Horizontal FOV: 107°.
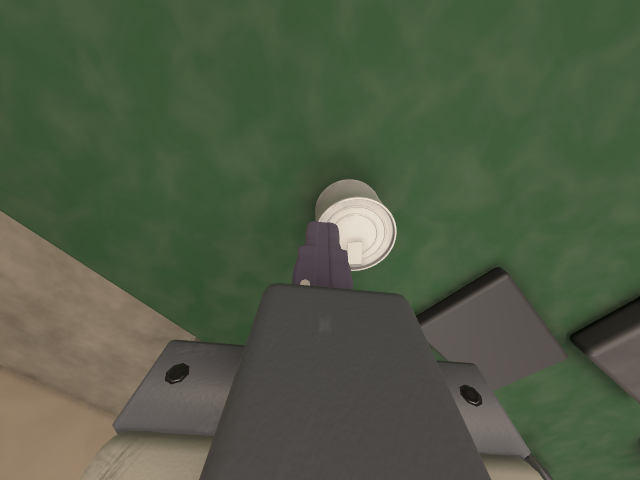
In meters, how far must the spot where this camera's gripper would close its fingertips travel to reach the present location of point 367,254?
0.073

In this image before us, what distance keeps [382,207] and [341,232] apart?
4.2 cm

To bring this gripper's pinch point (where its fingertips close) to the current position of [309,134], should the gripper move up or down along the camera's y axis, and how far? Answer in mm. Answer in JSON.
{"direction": "up", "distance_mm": 98}

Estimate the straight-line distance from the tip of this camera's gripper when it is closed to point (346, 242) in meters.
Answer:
0.055

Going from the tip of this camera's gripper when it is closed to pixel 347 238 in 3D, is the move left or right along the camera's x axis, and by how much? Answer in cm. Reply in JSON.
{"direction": "right", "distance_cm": 2.4}

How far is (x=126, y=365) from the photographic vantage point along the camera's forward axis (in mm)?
1504

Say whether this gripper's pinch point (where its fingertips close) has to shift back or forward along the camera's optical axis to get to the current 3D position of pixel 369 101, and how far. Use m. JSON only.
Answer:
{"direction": "forward", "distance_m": 0.050}

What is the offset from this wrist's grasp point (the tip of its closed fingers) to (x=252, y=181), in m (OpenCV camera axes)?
(-0.074, -0.057, 0.084)

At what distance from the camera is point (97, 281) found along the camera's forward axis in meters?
1.198

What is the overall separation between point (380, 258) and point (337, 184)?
8.7 cm

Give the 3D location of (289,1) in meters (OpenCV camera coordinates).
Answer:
(-0.024, -0.189, 0.187)

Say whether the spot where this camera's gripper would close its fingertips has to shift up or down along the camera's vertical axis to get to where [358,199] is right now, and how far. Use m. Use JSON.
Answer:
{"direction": "up", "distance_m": 0.029}

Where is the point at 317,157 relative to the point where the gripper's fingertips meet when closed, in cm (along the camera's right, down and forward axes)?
(-0.4, -7.9, 7.3)

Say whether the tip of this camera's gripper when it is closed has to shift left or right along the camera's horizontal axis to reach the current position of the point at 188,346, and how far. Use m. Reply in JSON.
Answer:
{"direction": "left", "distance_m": 0.034}

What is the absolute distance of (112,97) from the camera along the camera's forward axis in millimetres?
216

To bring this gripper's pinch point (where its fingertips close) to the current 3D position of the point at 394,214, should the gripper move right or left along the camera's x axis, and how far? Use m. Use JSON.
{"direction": "right", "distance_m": 0.084}

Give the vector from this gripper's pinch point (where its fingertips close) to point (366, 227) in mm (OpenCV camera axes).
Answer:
(40, -6, 42)

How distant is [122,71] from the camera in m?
0.207

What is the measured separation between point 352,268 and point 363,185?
8.5 cm

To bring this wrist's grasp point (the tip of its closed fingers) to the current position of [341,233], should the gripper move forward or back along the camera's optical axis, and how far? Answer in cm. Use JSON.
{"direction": "forward", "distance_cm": 4.5}
